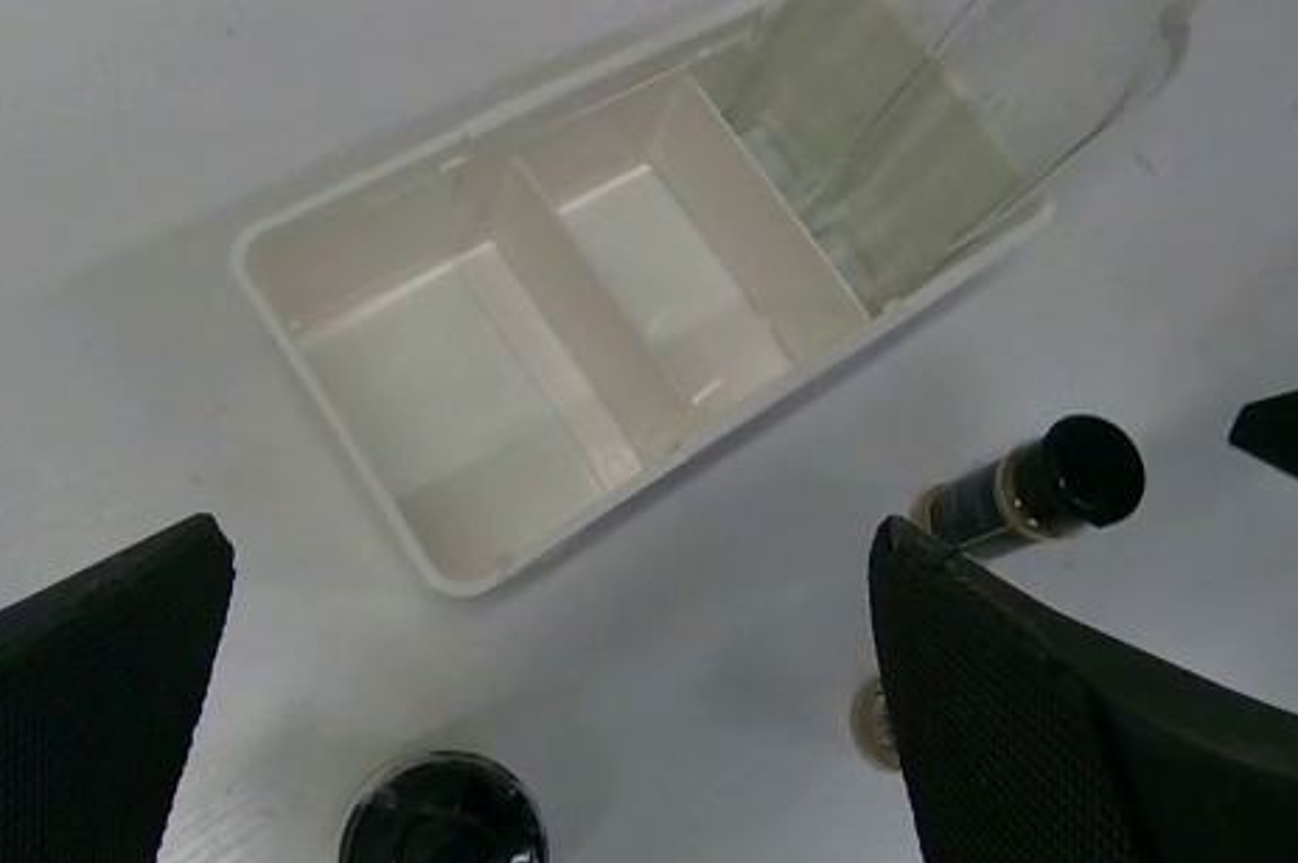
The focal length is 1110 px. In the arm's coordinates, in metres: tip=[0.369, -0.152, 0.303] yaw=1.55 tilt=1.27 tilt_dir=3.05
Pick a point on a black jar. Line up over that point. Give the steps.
Black jar: at (441, 858)
Where the gripper would land: (410, 737)
Offset right in the picture ≈ 0.003 m
Offset up in the picture ≈ -0.042 m
Picture right, in the arm's axes = (cos(yaw), sin(yaw)) = (cos(1.55), sin(1.55)) = (0.021, 1.000)
Picture up, in the arm's axes = (-sin(yaw), cos(yaw)) = (-1.000, 0.021)
Move = offset right × picture right + offset up × picture up = 0.003 × (0.021, 1.000) + (-0.042) × (-1.000, 0.021) = (0.042, 0.002) m
Goal = tip + move = (0.369, -0.152) + (0.042, 0.002) = (0.411, -0.150) m
Distance to move = √(0.042² + 0.002²) = 0.042 m
Lined up before moving (within 0.02 m)? 0.042 ≥ 0.02, so no
